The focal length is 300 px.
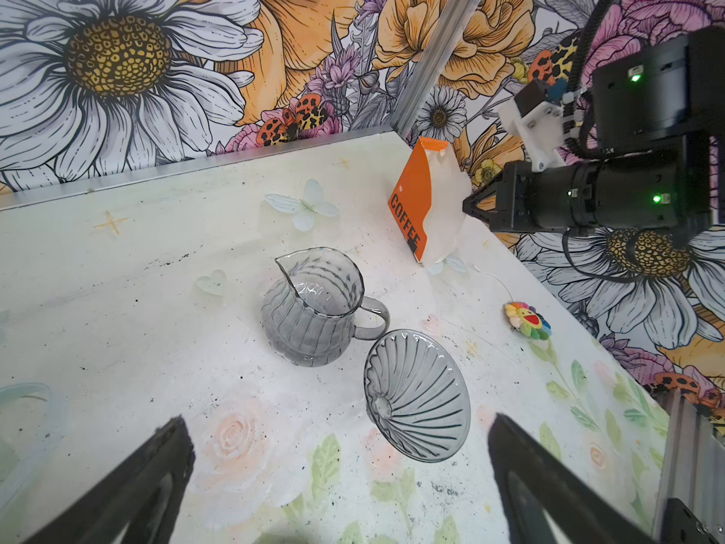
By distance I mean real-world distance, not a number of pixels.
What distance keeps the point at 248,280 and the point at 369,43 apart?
44.0cm

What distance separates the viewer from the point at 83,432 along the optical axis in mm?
242

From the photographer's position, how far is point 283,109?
50.8cm

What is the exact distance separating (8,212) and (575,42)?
31.76 inches

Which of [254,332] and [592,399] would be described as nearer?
[254,332]

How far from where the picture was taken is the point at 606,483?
1.401ft

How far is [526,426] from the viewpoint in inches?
16.65

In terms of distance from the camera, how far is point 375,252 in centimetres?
48.2

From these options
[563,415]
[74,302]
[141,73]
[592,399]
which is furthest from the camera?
[592,399]

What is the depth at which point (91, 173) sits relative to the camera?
1.229 feet

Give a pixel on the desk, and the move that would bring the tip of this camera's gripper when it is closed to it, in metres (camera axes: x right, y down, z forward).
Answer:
(105, 306), offset (-0.254, -0.015, 0.199)

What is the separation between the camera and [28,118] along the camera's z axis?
0.29 meters

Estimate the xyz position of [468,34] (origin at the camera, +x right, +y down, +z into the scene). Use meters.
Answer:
(0.207, -0.436, 0.602)

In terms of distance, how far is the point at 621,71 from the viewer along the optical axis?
0.749 feet

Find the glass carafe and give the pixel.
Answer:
(312,306)

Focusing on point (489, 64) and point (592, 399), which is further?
point (489, 64)

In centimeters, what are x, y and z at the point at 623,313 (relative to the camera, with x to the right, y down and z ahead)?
(48.2, 7.1, 60.8)

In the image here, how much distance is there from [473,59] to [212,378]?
0.69m

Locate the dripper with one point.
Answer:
(418, 395)

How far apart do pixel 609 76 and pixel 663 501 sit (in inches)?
20.41
